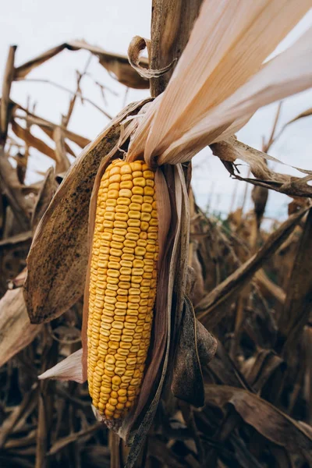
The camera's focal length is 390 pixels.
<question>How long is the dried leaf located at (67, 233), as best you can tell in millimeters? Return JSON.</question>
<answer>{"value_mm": 169}</answer>
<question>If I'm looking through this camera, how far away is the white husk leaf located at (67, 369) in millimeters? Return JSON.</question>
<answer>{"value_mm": 264}</answer>
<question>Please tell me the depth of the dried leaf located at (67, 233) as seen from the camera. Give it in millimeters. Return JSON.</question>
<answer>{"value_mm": 273}</answer>
